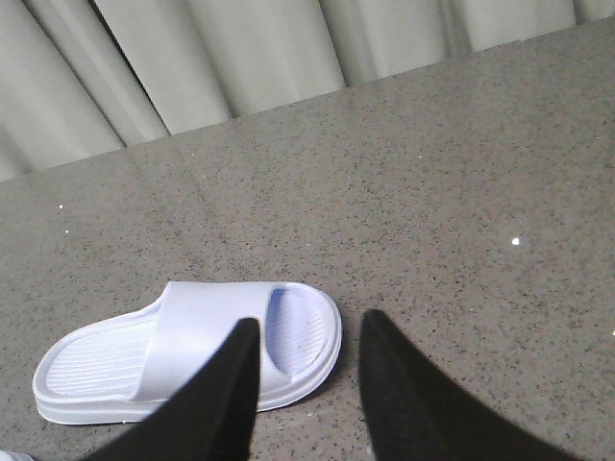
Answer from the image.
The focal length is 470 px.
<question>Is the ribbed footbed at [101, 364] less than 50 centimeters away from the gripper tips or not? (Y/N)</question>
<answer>Y</answer>
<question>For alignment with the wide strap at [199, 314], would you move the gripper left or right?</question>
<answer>left</answer>
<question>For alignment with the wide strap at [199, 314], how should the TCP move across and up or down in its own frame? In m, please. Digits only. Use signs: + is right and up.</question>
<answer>[-0.074, -0.102]</answer>
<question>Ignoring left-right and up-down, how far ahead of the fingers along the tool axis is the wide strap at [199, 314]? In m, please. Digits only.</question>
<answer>0.181</answer>
